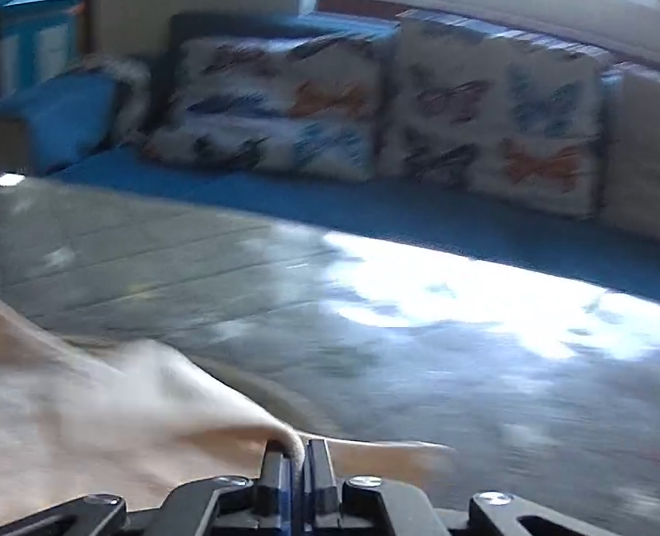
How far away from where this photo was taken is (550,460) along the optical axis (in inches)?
11.08

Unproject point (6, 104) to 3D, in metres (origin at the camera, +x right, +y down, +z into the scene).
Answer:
(-0.827, -0.441, 1.334)

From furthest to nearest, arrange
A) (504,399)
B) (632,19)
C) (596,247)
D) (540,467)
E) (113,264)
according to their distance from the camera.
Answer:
(632,19)
(596,247)
(113,264)
(504,399)
(540,467)

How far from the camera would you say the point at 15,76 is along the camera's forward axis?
289.7 cm

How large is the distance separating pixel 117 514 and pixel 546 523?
0.211 feet

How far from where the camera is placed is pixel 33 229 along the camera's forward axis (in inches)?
17.61

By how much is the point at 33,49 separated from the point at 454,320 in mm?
3438

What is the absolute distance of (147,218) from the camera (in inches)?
18.97

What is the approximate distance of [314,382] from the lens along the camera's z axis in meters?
0.321

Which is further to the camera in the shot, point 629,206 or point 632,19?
point 632,19

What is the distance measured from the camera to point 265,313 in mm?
375

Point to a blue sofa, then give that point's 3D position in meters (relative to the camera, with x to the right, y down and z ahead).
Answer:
(373, 206), at (0.106, -0.149, 1.423)

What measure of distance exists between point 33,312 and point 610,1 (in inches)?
97.09

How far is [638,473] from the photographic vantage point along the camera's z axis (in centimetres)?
27.6

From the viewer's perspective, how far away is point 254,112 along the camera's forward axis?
1631 mm

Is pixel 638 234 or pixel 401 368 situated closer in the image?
pixel 401 368

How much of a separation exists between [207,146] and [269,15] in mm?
546

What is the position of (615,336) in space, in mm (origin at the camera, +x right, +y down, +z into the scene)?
(208, 46, 394)
